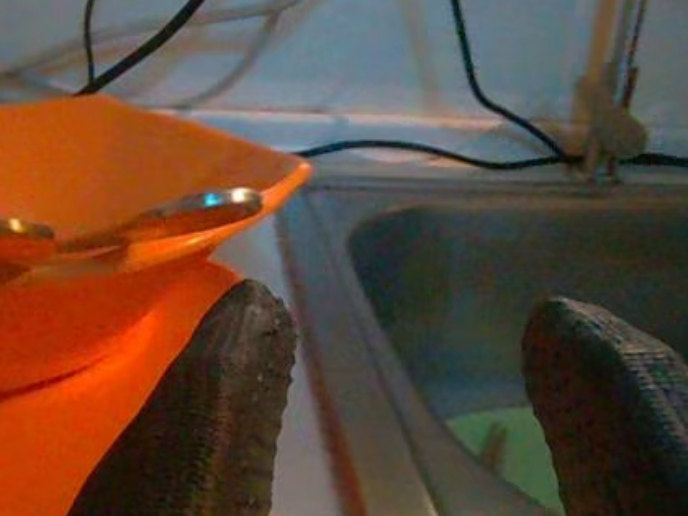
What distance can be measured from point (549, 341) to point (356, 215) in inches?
12.66

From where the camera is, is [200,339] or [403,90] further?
[403,90]

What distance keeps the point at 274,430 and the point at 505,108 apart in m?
0.494

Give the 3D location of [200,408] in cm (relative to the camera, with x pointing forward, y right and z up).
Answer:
(6.9, -1.5, -1.6)

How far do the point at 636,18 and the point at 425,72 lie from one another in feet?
0.514

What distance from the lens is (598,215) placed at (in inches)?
18.90

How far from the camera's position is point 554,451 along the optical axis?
0.307 feet

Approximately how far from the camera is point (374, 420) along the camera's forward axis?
204 millimetres

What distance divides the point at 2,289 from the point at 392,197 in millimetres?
327

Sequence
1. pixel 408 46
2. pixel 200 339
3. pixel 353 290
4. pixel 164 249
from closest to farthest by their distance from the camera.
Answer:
pixel 200 339, pixel 164 249, pixel 353 290, pixel 408 46

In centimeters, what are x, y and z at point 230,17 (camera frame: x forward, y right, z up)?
(45.0, -7.6, 16.2)

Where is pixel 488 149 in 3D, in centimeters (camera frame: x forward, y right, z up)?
(53.3, 11.8, 8.7)

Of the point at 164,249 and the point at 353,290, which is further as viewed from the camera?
the point at 353,290

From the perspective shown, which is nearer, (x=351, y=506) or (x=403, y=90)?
(x=351, y=506)

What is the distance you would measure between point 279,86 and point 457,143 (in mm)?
148

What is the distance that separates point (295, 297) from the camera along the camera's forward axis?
288 millimetres

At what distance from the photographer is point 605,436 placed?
2.94 inches

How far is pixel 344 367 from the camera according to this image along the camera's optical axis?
234 millimetres

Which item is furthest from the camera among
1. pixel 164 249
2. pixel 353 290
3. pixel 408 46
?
pixel 408 46

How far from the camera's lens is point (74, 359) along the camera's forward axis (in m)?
0.192

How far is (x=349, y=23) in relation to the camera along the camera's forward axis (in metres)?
0.492

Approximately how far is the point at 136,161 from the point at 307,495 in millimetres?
172

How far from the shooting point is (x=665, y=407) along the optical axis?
68mm
